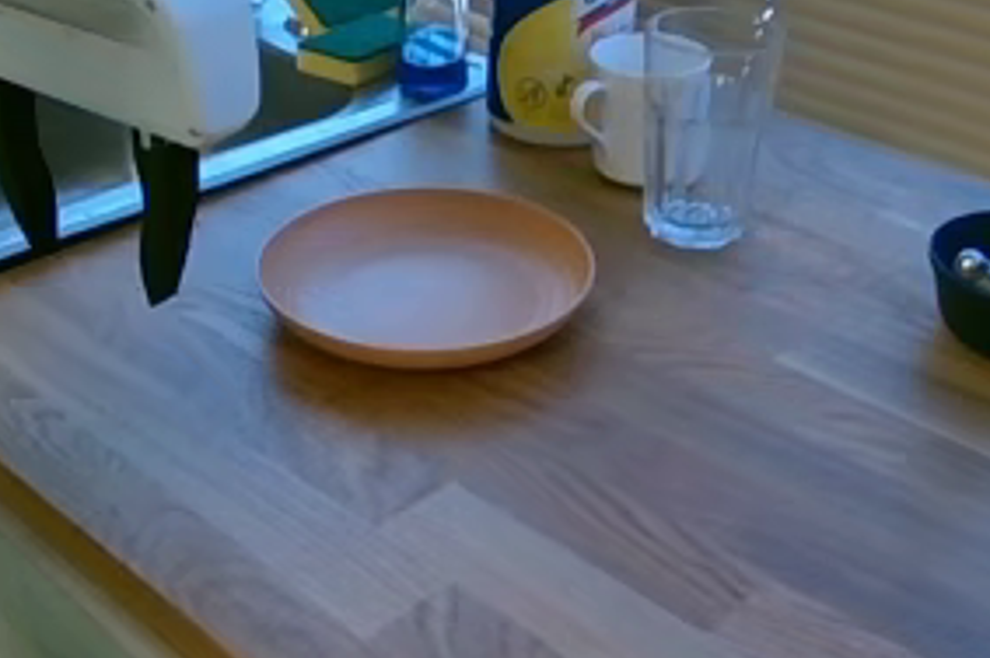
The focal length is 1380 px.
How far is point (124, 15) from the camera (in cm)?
56.7
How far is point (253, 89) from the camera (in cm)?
57.7
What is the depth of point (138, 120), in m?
0.590
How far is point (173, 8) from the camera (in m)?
0.536
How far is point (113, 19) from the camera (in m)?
0.572
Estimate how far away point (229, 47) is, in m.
0.559
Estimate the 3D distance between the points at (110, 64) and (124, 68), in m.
0.009
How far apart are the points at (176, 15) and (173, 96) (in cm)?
4.0
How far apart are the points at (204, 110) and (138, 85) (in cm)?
3.8
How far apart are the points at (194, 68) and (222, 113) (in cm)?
2.4
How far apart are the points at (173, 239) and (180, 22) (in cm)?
12.7
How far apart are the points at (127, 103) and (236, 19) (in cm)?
6.4
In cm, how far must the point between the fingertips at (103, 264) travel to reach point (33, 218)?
4.3
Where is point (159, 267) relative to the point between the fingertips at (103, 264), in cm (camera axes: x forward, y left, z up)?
-4.1, -3.6, -0.4
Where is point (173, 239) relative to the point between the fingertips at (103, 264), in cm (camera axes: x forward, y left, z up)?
-4.2, -4.3, 0.9
